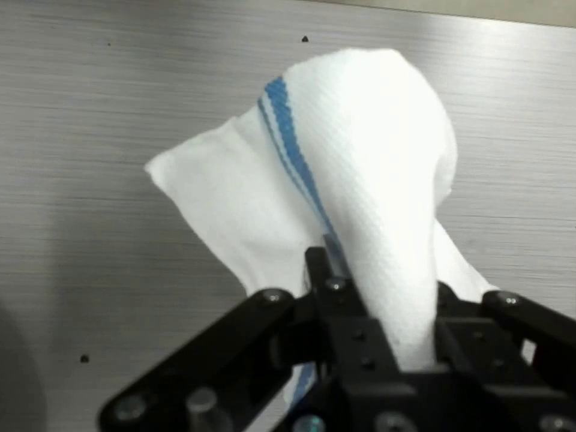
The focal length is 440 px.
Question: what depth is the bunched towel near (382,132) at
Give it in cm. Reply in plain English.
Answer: Around 13.2 centimetres.

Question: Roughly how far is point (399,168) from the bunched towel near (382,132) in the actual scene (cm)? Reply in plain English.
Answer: Best guess: 1.2 centimetres.

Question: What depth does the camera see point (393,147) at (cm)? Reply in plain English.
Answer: About 13.1 centimetres from the camera.

